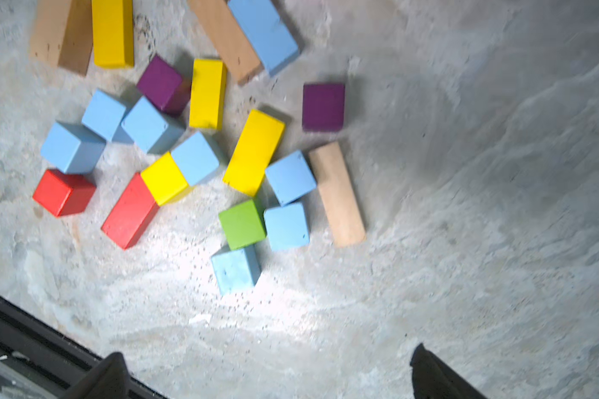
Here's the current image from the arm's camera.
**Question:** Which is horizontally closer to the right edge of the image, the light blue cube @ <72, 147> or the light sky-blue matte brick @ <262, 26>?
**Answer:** the light sky-blue matte brick

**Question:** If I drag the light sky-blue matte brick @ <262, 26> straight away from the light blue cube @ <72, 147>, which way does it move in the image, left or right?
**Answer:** right

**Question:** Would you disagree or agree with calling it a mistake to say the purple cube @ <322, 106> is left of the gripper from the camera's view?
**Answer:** agree

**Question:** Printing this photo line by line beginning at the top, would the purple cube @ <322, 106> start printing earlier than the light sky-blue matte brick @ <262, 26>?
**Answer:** no

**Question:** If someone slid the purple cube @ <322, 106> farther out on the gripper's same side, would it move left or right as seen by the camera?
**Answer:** right

